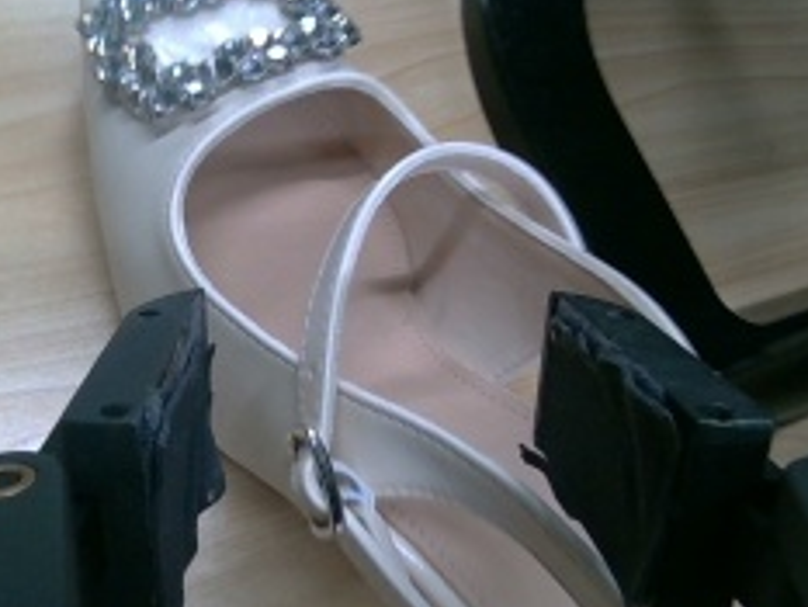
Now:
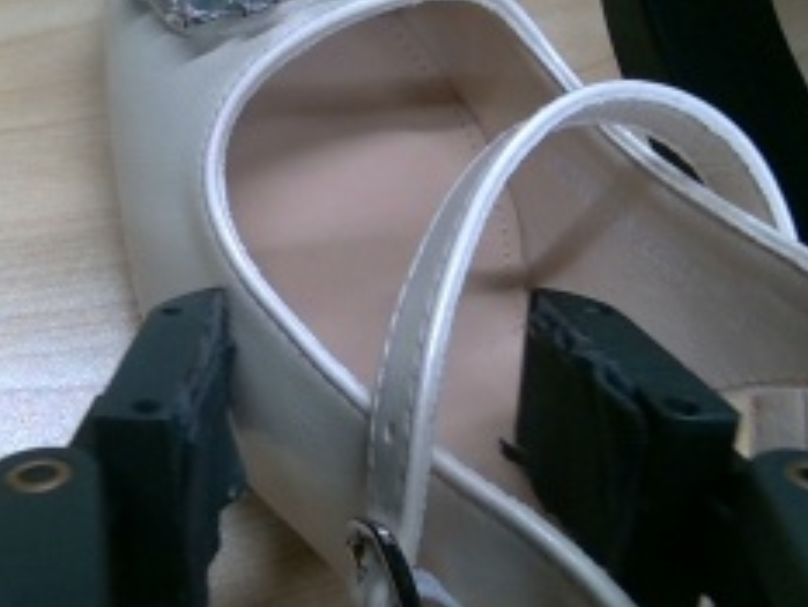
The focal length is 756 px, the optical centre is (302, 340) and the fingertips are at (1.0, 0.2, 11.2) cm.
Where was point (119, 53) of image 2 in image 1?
[98, 136]
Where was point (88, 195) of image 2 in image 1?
[77, 241]
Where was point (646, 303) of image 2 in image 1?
[492, 294]
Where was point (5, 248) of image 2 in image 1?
[16, 284]
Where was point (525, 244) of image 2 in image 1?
[410, 256]
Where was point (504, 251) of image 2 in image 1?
[396, 262]
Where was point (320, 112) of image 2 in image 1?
[255, 168]
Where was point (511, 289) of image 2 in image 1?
[401, 289]
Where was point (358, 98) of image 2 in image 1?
[283, 155]
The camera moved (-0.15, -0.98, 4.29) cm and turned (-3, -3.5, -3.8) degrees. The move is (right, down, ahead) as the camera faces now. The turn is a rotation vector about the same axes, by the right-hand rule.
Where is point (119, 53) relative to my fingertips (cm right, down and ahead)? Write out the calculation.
Same point in image 1: (98, 136)
Lens distortion: small
With the camera's turn undone = (98, 136) rotated by (3, 3.5, 3.8) degrees = (159, 84)
Disparity in x = 159 − 119 = 40 px
Pixels from centre = 159 − 302 = -143 px
Depth = (focal length × move right − pixels from centre × move ahead) ÷ disparity = (756 × (-0.15) − (-143) × 4.29) ÷ 40 = (-113.4 − (-613.47)) ÷ 40 = 500.07 ÷ 40 = 12.5 cm
Right of the camera = (x − centre x) × depth ÷ focal length = (119 − 302) × 12.5 ÷ 756 = -3.0 cm
Down from the camera = (y − centre y) × depth ÷ focal length = (53 − 340) × 12.5 ÷ 756 = -4.7 cm
From the fingertips = (right, down, depth) − fingertips = (-3.0, -4.7, 12.5) − (1.0, 0.2, 11.2) = (-4.0, -4.9, 1.3) cm
Between the fingers? no
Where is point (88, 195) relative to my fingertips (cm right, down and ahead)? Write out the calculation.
Same point in image 1: (77, 241)
Lens distortion: small
With the camera's turn undone = (77, 241) rotated by (3, 3.5, 3.8) degrees = (133, 189)
Disparity in x = 133 − 88 = 45 px
Pixels from centre = 133 − 302 = -169 px
Depth = (focal length × move right − pixels from centre × move ahead) ÷ disparity = (756 × (-0.15) − (-169) × 4.29) ÷ 45 = (-113.4 − (-725.01)) ÷ 45 = 611.61 ÷ 45 = 13.6 cm
Right of the camera = (x − centre x) × depth ÷ focal length = (88 − 302) × 13.6 ÷ 756 = -3.8 cm
Down from the camera = (y − centre y) × depth ÷ focal length = (195 − 340) × 13.6 ÷ 756 = -2.6 cm
From the fingertips = (right, down, depth) − fingertips = (-3.8, -2.6, 13.6) − (1.0, 0.2, 11.2) = (-4.8, -2.8, 2.4) cm
Between the fingers? no
